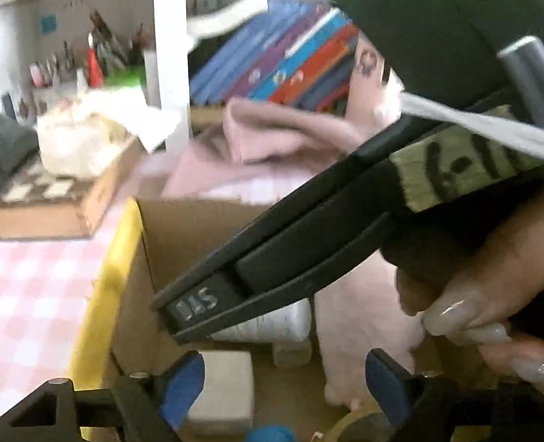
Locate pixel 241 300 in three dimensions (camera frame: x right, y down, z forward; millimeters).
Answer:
(-9, 22, 102)

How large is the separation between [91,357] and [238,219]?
0.426 feet

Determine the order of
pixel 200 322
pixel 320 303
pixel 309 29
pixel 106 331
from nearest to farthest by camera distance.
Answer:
1. pixel 200 322
2. pixel 106 331
3. pixel 320 303
4. pixel 309 29

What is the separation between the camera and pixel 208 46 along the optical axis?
0.557 m

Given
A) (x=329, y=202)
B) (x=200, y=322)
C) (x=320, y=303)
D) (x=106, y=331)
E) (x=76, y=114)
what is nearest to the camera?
(x=329, y=202)

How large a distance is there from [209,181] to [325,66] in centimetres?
27.7

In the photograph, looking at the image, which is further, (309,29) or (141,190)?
(309,29)

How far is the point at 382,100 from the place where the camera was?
1.646 ft

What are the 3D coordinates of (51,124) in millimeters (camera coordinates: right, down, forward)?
(-243, -114, 349)

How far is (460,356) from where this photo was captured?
0.739ft

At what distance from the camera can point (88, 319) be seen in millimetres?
149

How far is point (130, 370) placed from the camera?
7.57 inches

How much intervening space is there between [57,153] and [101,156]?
5.6 centimetres

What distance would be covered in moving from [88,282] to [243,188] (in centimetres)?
22.3

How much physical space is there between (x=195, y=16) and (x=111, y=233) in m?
0.335

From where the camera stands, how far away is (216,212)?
0.239 metres

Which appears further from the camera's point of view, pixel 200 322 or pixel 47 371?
pixel 47 371

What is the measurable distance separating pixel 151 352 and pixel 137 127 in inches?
8.60

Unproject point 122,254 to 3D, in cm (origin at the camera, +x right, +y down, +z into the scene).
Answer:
(-8.5, 1.7, 19.7)

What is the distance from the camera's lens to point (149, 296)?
0.253 metres

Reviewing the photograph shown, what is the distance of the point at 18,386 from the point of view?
0.225 metres

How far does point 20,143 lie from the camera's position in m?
0.486

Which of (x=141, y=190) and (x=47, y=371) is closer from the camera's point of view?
(x=47, y=371)
